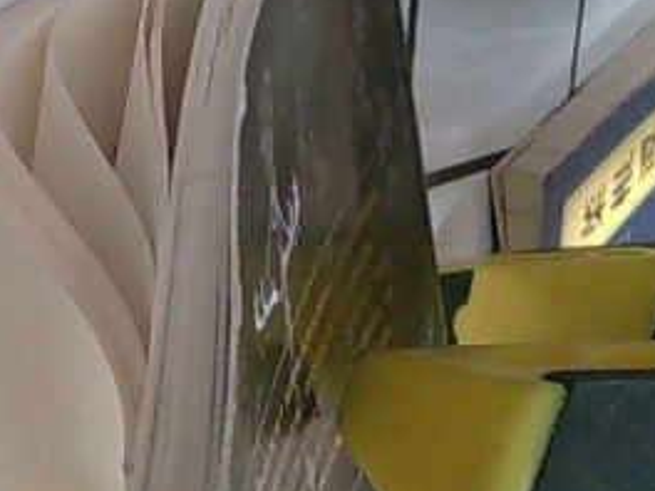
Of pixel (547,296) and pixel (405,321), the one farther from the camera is pixel (547,296).
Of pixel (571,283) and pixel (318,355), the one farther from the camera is pixel (571,283).
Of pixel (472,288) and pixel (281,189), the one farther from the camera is pixel (472,288).
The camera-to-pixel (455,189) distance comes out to 0.248 meters.
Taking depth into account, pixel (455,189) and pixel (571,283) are 0.036 meters apart.
